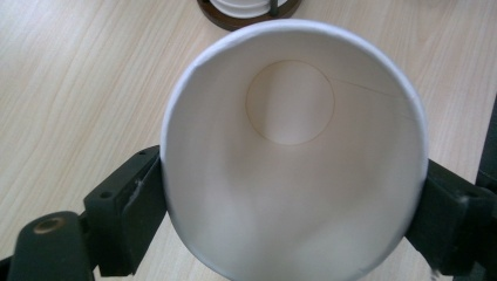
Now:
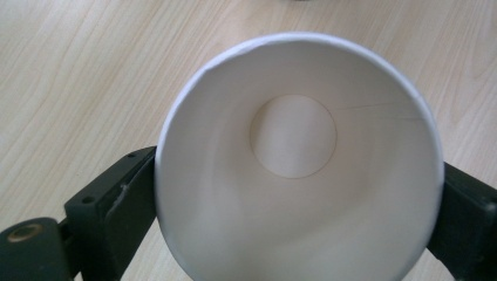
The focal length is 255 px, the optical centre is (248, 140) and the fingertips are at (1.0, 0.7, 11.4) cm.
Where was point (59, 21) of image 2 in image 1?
[52, 63]
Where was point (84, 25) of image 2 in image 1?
[74, 63]
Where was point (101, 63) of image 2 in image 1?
[94, 89]
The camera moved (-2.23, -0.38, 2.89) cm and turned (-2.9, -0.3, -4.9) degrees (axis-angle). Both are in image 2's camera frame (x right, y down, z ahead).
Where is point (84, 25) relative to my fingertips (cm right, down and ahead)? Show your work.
Match in image 1: (74, 63)
Lens distortion: small
With the camera's turn undone = (74, 63) rotated by (2.9, 0.3, 4.9) degrees = (81, 34)
Disparity in y = 34 - 25 = 9 px, too small to triangulate
Depth ~ 20.4 cm
Right of the camera ~ -13.3 cm
Down from the camera ~ -9.4 cm
Offset = (right, down, depth) - fingertips = (-13.3, -9.4, 20.4) - (1.0, 0.7, 11.4) = (-14.3, -10.1, 9.0) cm
Would closing now pinch that exact spot? no
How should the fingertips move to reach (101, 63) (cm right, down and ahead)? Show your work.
Match in image 1: (94, 89)
Lens distortion: small
With the camera's turn undone = (94, 89) rotated by (2.9, 0.3, 4.9) degrees = (99, 63)
Disparity in x = 99 - 101 = -2 px, too small to triangulate
Depth ~ 20.1 cm
Right of the camera = (x - centre x) * depth / focal length = (101 - 248) * 20.1 / 255 = -11.6 cm
Down from the camera = (y - centre y) * depth / focal length = (63 - 140) * 20.1 / 255 = -6.1 cm
Offset = (right, down, depth) - fingertips = (-11.6, -6.1, 20.1) - (1.0, 0.7, 11.4) = (-12.6, -6.8, 8.7) cm
Would closing now pinch that exact spot? no
